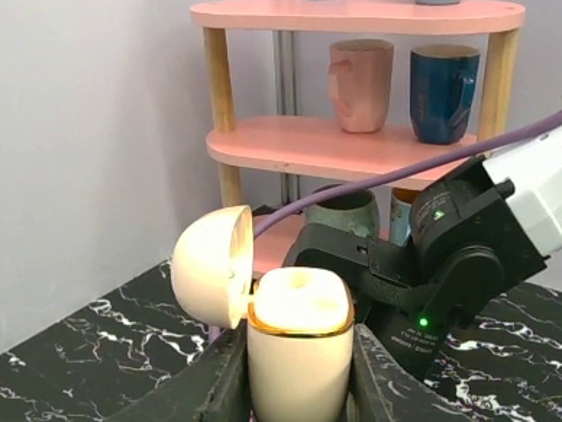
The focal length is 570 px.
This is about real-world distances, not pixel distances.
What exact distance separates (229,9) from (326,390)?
647mm

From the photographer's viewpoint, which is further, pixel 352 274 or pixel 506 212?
pixel 352 274

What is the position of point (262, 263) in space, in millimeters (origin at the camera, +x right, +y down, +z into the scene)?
(-25, 76, 807)

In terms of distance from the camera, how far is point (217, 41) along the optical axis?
0.746 metres

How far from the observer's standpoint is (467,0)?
2.282 ft

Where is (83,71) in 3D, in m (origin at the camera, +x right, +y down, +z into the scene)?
(-0.238, -0.166, 0.709)

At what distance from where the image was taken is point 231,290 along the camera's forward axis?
4.51 inches

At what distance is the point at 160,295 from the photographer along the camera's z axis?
2.634 ft

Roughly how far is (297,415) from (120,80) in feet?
2.325

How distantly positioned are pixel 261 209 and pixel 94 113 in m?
0.383

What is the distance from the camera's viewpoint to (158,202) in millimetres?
853

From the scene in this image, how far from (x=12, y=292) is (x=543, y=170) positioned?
0.626 meters

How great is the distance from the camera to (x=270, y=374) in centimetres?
11.0

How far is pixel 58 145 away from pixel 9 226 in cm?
11.3

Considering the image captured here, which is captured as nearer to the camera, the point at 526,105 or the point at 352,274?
the point at 352,274

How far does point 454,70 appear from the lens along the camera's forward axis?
26.17 inches

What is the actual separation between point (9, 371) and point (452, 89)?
0.626 meters

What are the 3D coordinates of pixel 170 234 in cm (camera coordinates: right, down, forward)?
(-17.2, 3.8, 88.8)

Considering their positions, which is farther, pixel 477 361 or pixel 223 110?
pixel 223 110

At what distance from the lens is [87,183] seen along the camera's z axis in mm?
749

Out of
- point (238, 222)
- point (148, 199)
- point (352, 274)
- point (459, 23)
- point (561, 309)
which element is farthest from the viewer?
point (148, 199)

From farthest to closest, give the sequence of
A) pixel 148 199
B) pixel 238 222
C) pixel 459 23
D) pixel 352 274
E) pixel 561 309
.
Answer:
1. pixel 148 199
2. pixel 561 309
3. pixel 459 23
4. pixel 352 274
5. pixel 238 222

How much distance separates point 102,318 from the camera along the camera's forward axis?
2.488ft
